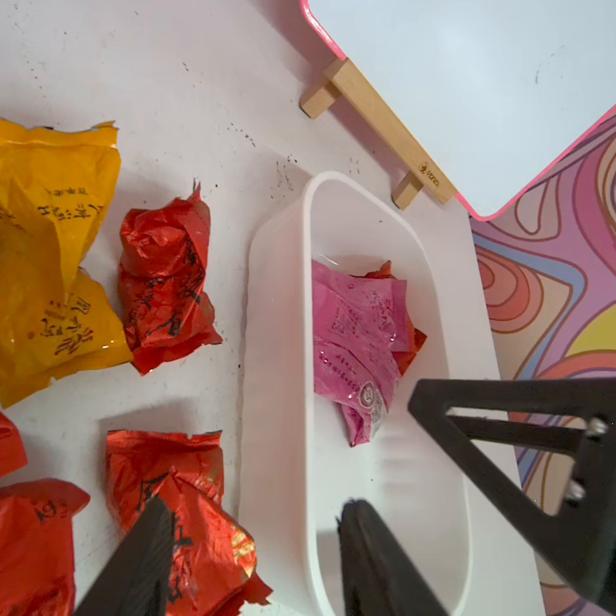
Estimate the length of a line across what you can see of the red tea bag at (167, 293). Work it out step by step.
True size: about 6.9 cm
Opposite edges: (160, 209), (174, 359)
Size in pixels = sqrt((174 - 160)^2 + (359 - 209)^2) = 151 px
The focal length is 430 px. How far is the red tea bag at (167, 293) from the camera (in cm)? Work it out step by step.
Depth = focal length * true size / size in pixels = 430 * 6.9 / 151 = 19.6 cm
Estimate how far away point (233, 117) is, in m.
0.325
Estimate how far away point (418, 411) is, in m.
0.192
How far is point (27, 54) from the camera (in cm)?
22.1
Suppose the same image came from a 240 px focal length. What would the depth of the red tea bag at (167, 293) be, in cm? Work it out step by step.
Depth = focal length * true size / size in pixels = 240 * 6.9 / 151 = 11.0 cm
